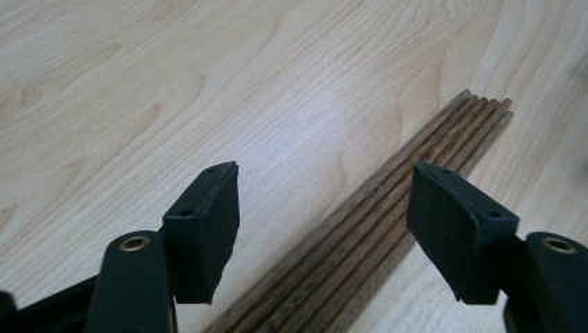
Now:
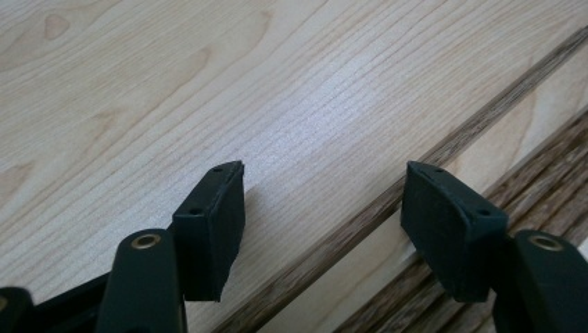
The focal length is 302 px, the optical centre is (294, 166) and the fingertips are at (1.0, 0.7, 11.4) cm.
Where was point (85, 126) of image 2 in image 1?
[58, 174]
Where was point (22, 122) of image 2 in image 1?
[5, 175]
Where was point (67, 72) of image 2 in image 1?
[41, 132]
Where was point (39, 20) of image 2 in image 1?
[16, 91]
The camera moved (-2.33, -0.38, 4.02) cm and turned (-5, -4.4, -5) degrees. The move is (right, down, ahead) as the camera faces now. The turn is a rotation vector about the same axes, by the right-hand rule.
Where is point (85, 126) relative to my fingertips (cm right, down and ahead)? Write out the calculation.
Same point in image 1: (58, 174)
Lens distortion: small, but the point shifts too little to triangulate reliably
Depth by eye ≈ 12.0 cm
Right of the camera = (x − centre x) × depth ÷ focal length = (85 − 294) × 12.0 ÷ 302 = -8.3 cm
Down from the camera = (y − centre y) × depth ÷ focal length = (126 − 166) × 12.0 ÷ 302 = -1.6 cm
Offset = (right, down, depth) − fingertips = (-8.3, -1.6, 12.0) − (1.0, 0.7, 11.4) = (-9.3, -2.3, 0.6) cm
Would closing now pinch that exact spot? no
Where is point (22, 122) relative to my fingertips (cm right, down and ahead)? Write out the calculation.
Same point in image 1: (5, 175)
Lens distortion: small
Corrected for the turn = (5, 175) rotated by (5, 4.4, 5) degrees = (47, 126)
Shift in x = 47 − 22 = 25 px
Pixels from centre = 47 − 294 = -247 px
Depth = (focal length × move right − pixels from centre × move ahead) ÷ shift = (302 × (-2.33) − (-247) × 4.02) ÷ 25 = (-703.66 − (-992.94)) ÷ 25 = 289.28 ÷ 25 = 11.6 cm
Right of the camera = (x − centre x) × depth ÷ focal length = (22 − 294) × 11.6 ÷ 302 = -10.4 cm
Down from the camera = (y − centre y) × depth ÷ focal length = (122 − 166) × 11.6 ÷ 302 = -1.7 cm
Offset = (right, down, depth) − fingertips = (-10.4, -1.7, 11.6) − (1.0, 0.7, 11.4) = (-11.4, -2.4, 0.2) cm
Would closing now pinch that exact spot? no
